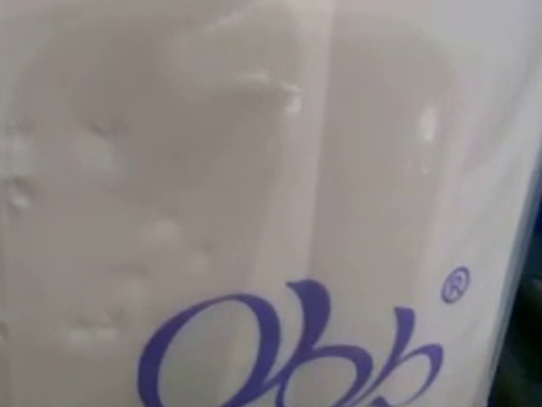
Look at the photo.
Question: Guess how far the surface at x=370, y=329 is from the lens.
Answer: 7.2 centimetres

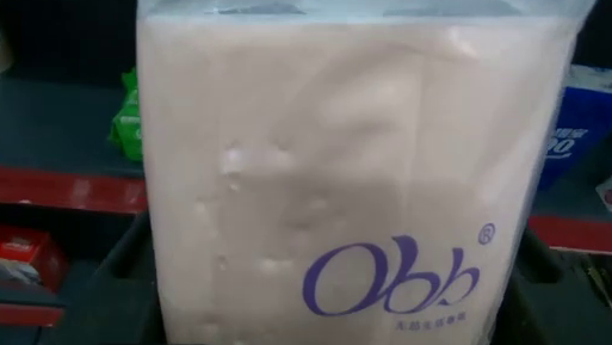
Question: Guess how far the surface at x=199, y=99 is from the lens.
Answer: 5.9 centimetres

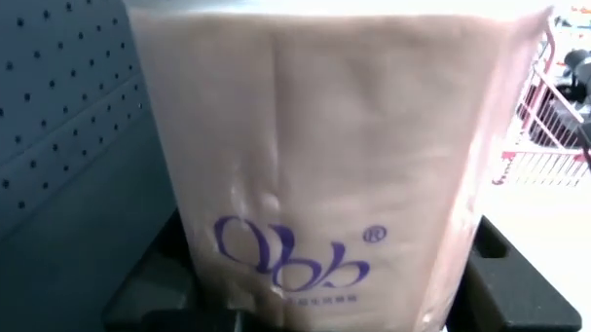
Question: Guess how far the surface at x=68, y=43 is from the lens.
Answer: 30.2 centimetres

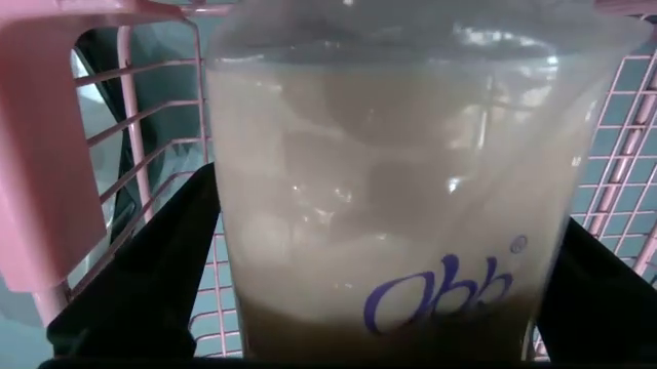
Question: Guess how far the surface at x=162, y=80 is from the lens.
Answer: 64.9 centimetres

